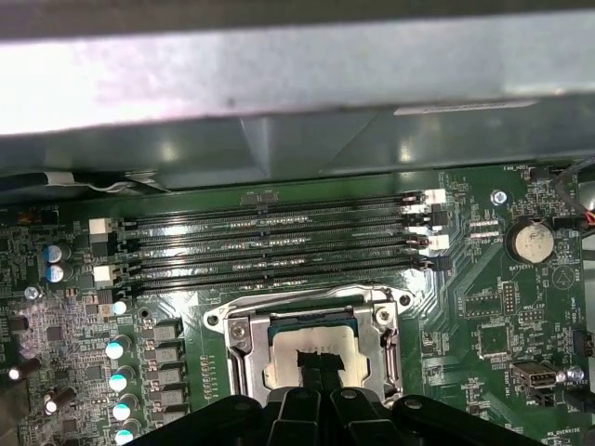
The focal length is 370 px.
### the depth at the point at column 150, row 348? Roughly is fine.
0.18 meters, roughly.

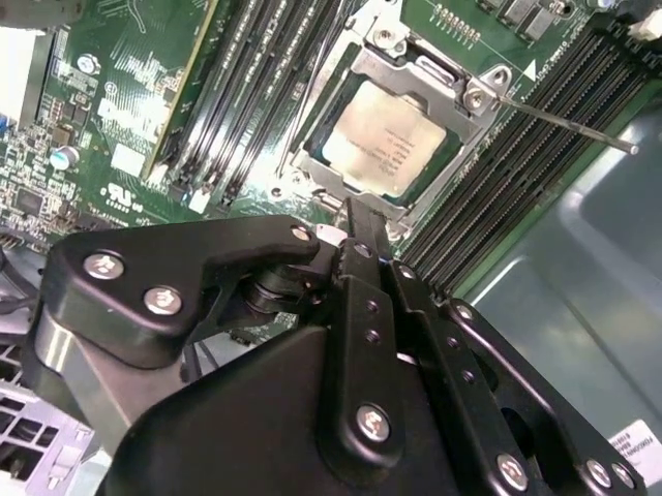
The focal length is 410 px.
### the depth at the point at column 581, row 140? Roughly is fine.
0.18 meters, roughly.

